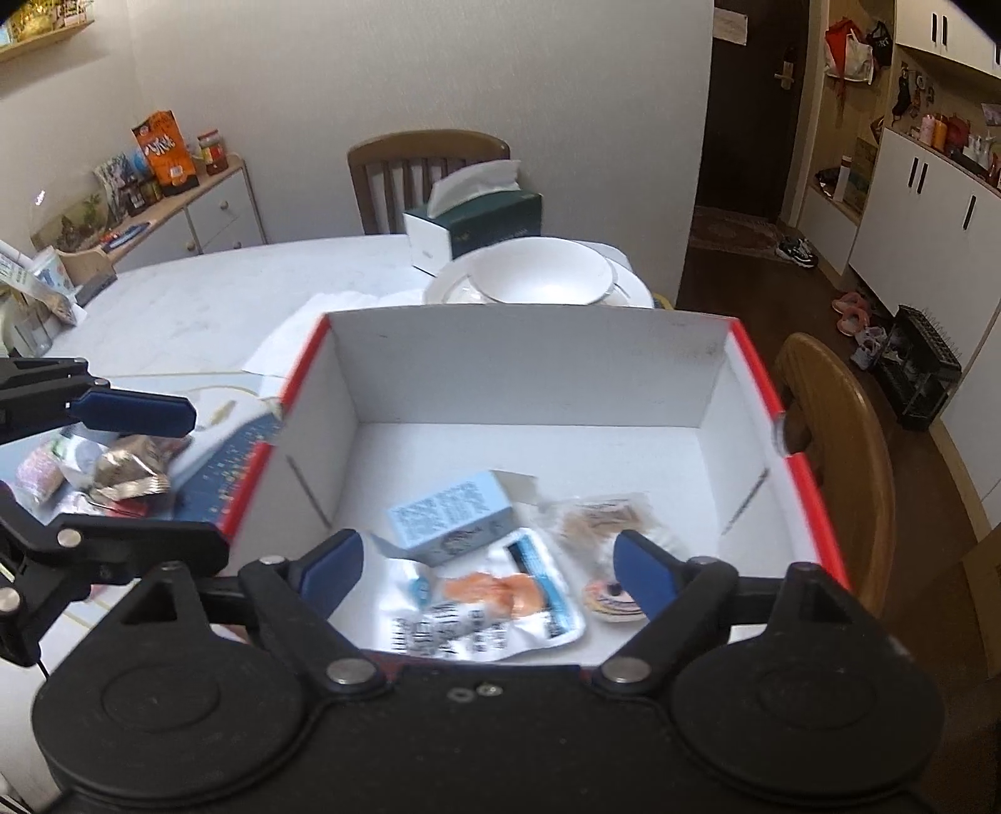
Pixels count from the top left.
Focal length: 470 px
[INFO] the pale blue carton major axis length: 3.4 in
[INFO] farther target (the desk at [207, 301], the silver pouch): the desk
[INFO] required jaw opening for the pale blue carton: 1.7 in
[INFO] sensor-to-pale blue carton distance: 10.8 in
